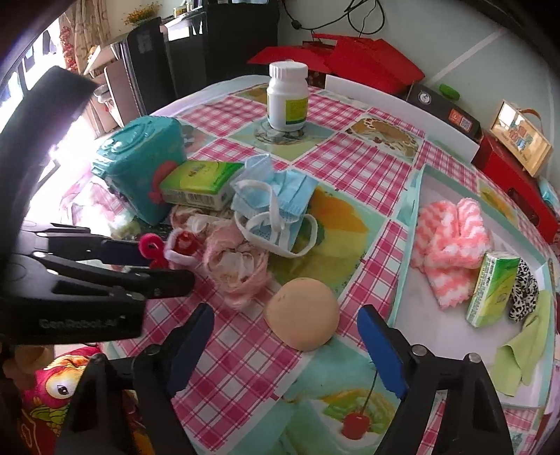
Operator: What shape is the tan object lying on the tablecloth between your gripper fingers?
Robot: Round and flat, like a disc
Operator: How far off is the spot near (451, 245) from whoever took this picture? [inches] Reply in plain English.
Robot: About 5.4 inches.
Operator: Tell me the distance between the camera and the tan round sponge near (302, 311). [inches] Reply in plain English.
Robot: Around 5.3 inches.
Operator: What's the range from the camera to the checked tablecloth near (238, 350)? [inches] Reply in plain English.
Robot: It's 5.2 inches away.
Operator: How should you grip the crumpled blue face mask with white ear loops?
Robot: Pinch a fold of its fabric gently and lift slowly so the loops don't snag on nearby items.
Operator: Tell me the distance from the viewpoint to the point at (392, 252). [inches] Reply in plain English.
Robot: It's 6.9 inches away.
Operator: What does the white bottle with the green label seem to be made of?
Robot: Plastic
